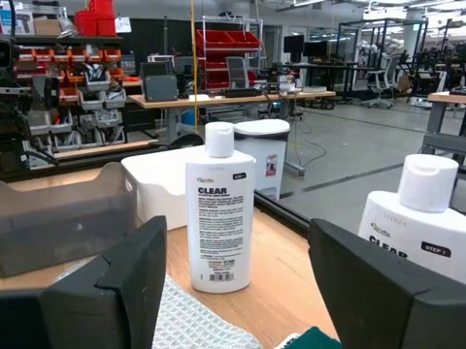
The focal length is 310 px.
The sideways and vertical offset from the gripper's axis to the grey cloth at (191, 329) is 2.9 cm to the left and 17.6 cm down.
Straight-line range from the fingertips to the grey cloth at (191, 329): 21.7 cm.
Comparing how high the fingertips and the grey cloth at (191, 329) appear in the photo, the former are higher.
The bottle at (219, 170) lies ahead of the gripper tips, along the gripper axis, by 17.7 cm.
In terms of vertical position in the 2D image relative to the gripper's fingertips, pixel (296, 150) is further up.
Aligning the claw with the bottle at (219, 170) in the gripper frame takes 0.3 cm to the left and 4.0 cm down.
